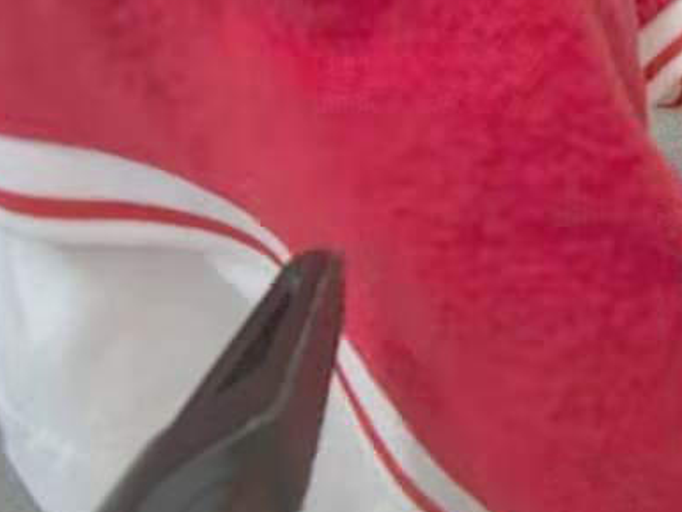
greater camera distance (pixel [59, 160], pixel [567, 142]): pixel [59, 160]
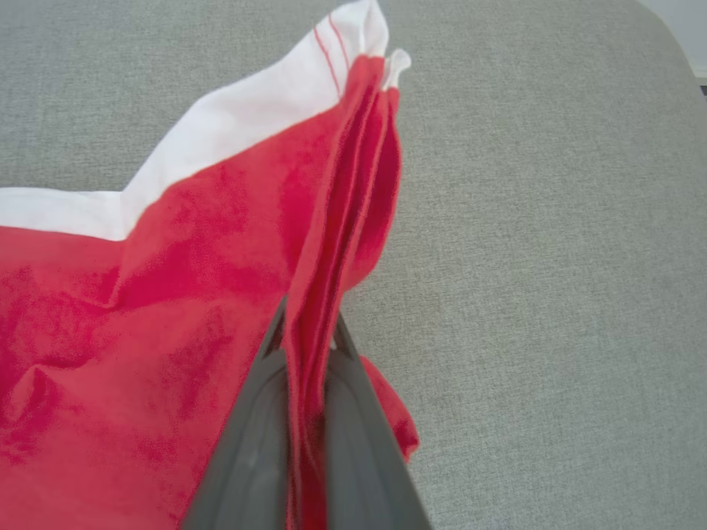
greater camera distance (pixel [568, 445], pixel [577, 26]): pixel [577, 26]
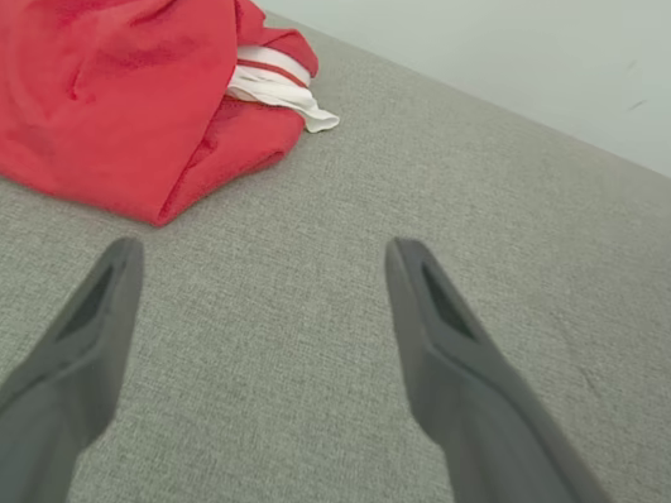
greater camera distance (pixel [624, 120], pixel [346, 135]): pixel [624, 120]
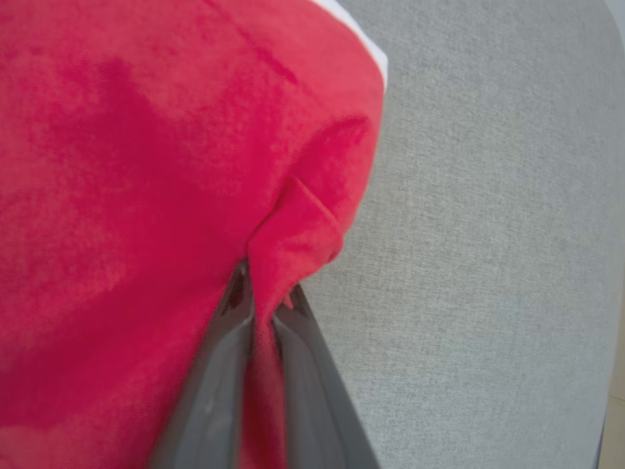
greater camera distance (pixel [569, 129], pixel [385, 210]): pixel [569, 129]
